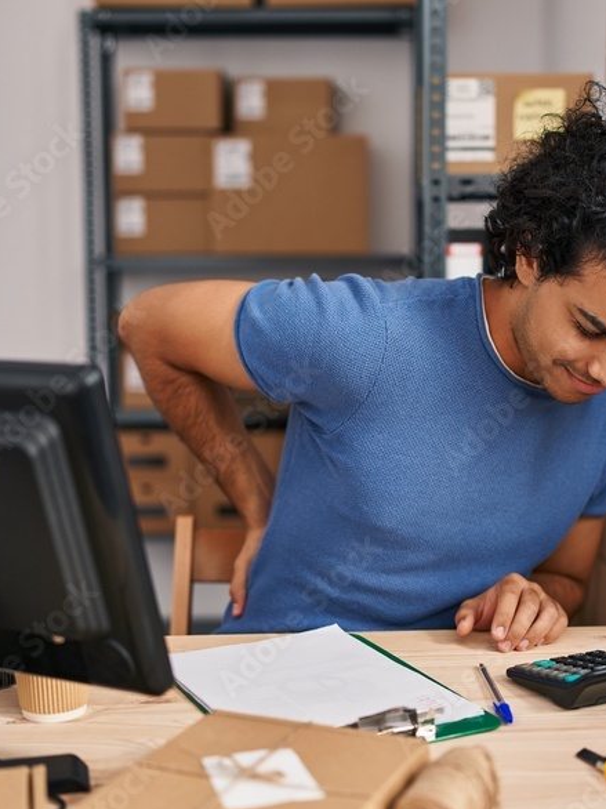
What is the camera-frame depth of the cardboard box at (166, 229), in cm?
286.5
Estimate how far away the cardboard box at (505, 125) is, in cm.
207.6
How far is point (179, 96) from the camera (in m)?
2.80
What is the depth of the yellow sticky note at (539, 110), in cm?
206.8
